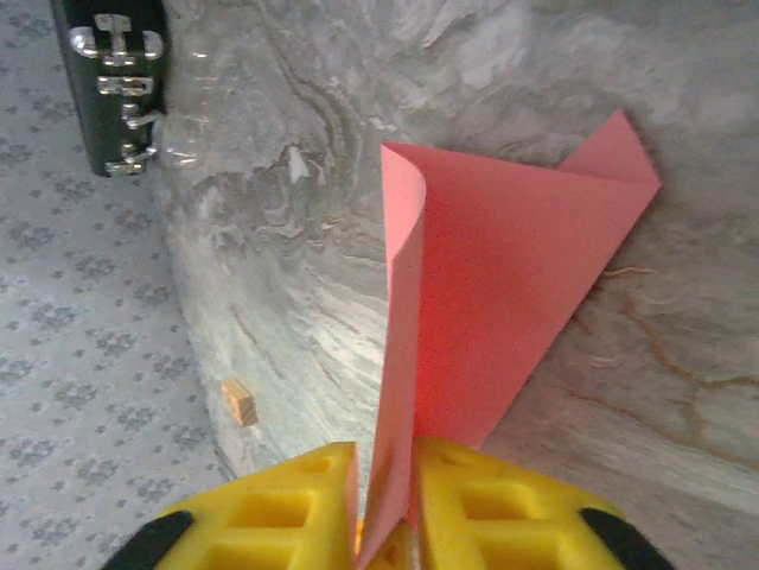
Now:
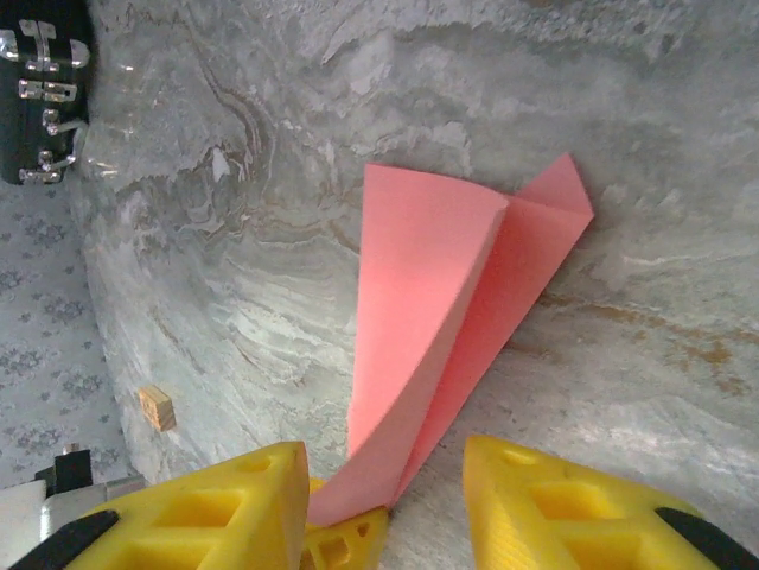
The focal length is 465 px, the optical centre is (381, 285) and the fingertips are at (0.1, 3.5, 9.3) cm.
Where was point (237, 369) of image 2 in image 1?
[319, 384]
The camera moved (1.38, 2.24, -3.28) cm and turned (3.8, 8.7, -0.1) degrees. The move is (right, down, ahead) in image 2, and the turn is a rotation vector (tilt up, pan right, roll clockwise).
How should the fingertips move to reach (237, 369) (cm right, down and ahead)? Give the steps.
Match in image 1: (319, 384)
Lens distortion: small
With the camera's turn undone = (319, 384) rotated by (-3.8, -8.7, 0.1) degrees = (243, 420)
Parallax in y = 420 − 369 = 51 px
Pixels from centre = 420 − 285 = 135 px
Depth = (focal length × move down − pixels from centre × move ahead) / parallax = (465 × 2.24 − 135 × (-3.28)) / 51 = (1041.6 − (-442.8)) / 51 = 1484.4 / 51 = 29.1 cm
Right of the camera = (x − centre x) × depth / focal length = (237 − 381) × 29.1 / 465 = -9.0 cm
Down from the camera = (y − centre y) × depth / focal length = (369 − 285) × 29.1 / 465 = 5.3 cm
From the fingertips = (right, down, depth) − fingertips = (-9.0, 5.3, 29.1) − (0.1, 3.5, 9.3) = (-9.1, 1.8, 19.8) cm
Would closing now pinch that exact spot? no
